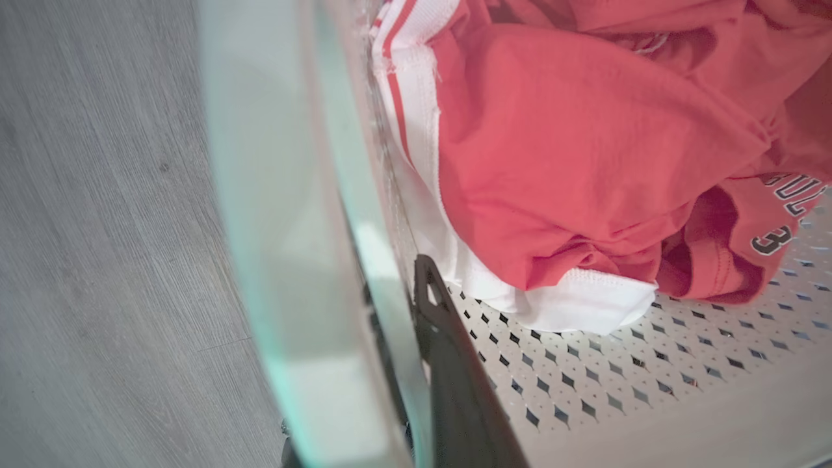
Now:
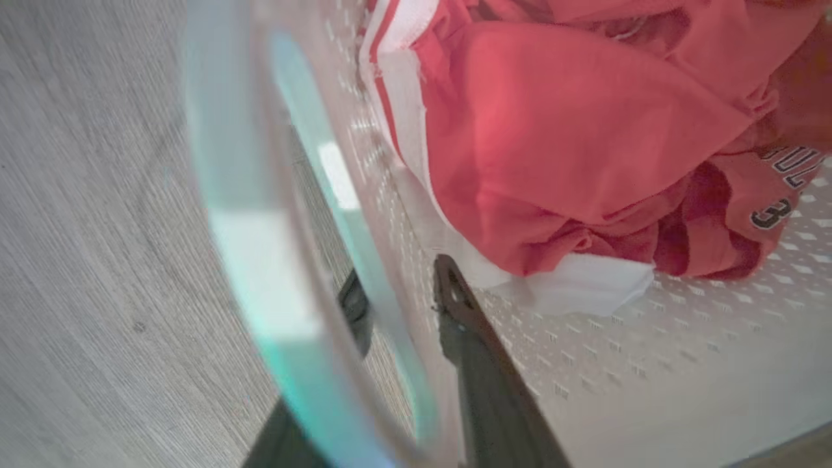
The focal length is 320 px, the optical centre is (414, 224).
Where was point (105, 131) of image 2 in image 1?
[169, 28]
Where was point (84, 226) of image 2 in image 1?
[142, 90]
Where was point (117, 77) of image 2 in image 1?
out of view
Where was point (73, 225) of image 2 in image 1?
[134, 89]
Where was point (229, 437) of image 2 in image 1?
[214, 273]
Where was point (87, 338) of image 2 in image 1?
[123, 176]
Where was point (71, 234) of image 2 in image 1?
[131, 95]
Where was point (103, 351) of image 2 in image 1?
[132, 188]
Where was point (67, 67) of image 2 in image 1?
out of view
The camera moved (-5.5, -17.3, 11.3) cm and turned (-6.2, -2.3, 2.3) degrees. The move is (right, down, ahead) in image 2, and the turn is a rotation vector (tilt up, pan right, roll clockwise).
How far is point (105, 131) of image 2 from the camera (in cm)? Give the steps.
In image 1: (169, 28)
Lens distortion: too large to triangulate
Depth by eye ≈ 20.0 cm
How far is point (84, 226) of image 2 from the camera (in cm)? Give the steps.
In image 1: (142, 90)
Lens distortion: too large to triangulate
Depth by eye ≈ 21.8 cm
